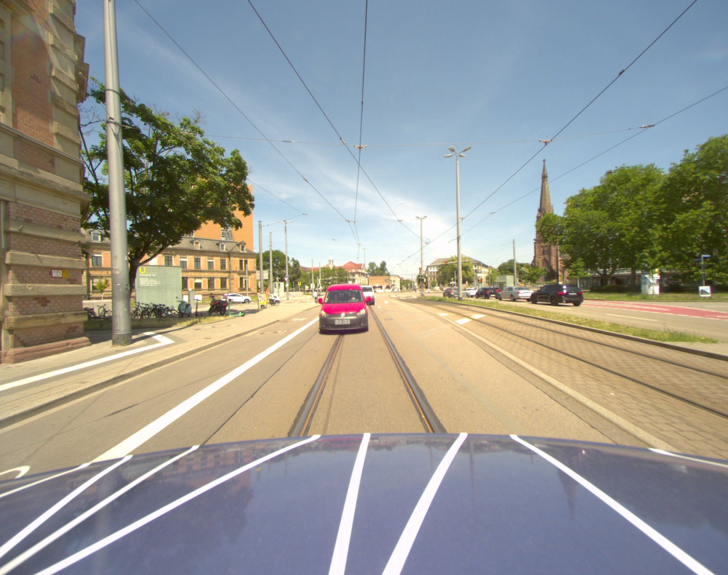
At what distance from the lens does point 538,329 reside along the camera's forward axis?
406 inches

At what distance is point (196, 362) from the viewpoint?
712 centimetres

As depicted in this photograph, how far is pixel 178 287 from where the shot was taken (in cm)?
2661

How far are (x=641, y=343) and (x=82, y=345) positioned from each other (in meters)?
14.6

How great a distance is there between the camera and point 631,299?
2636cm

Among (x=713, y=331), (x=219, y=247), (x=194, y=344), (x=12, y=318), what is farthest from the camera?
(x=219, y=247)

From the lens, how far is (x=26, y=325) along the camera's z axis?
627 cm

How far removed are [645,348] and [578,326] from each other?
11.4 feet

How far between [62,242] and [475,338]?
11394 millimetres

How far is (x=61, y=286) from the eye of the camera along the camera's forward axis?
7.07 meters

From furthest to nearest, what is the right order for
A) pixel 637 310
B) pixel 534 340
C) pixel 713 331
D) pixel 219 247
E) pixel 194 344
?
pixel 219 247
pixel 637 310
pixel 713 331
pixel 194 344
pixel 534 340

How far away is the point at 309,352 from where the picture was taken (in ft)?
25.5

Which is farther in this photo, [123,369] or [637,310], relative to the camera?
[637,310]

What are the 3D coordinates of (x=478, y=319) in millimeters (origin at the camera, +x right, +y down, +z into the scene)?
(5643, 1569, 13964)

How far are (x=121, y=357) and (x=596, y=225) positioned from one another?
55.4 metres

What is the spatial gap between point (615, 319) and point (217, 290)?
67.4 meters

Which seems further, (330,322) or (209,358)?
(330,322)

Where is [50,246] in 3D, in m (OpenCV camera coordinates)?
(-7.40, -0.95, 6.87)

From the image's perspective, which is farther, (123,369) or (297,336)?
(297,336)

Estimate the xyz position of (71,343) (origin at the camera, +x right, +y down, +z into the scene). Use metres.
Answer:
(-7.35, 1.41, 7.27)

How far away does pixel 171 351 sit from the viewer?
7.80 m

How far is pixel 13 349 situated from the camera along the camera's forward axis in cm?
608

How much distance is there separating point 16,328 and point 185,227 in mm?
9857
